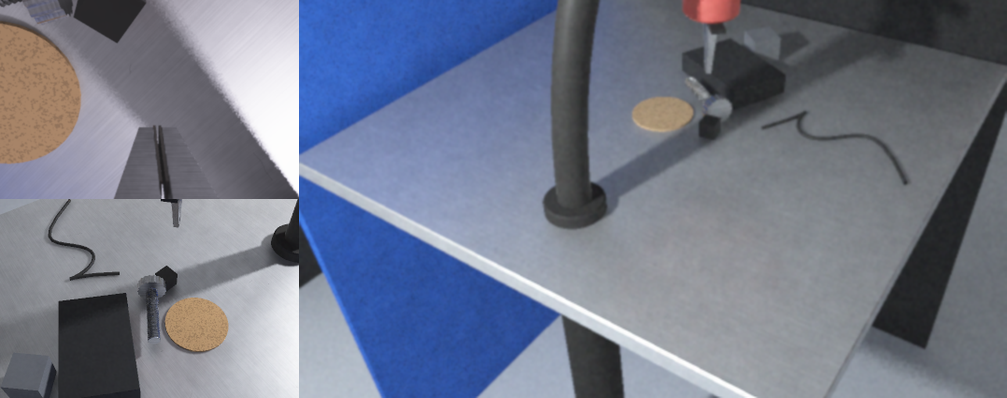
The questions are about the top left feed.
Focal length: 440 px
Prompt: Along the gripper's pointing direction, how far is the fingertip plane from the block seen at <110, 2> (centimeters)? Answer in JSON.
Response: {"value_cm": 9.5}

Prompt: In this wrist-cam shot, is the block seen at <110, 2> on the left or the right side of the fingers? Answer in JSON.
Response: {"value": "left"}

